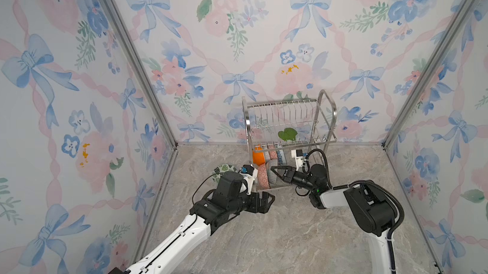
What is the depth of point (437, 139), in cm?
90.4
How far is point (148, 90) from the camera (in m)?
0.980
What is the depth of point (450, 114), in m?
0.842
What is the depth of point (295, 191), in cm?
89.2
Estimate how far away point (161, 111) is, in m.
1.086
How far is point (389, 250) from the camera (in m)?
0.606
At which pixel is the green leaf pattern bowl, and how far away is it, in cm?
(217, 170), 106.0 cm
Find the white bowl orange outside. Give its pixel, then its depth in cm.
(259, 159), 100.9 cm
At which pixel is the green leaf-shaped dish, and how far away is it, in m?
(288, 133), 0.882 m
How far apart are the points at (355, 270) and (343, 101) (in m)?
0.741
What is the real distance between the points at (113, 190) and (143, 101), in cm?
42.7
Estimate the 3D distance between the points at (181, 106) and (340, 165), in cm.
84.4
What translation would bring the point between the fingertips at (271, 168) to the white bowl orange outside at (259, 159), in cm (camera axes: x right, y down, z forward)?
-5.4, -3.7, 8.2
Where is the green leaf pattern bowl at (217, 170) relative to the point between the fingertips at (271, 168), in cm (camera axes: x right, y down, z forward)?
-25.3, 1.4, 13.3
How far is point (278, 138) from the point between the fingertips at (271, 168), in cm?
13.1
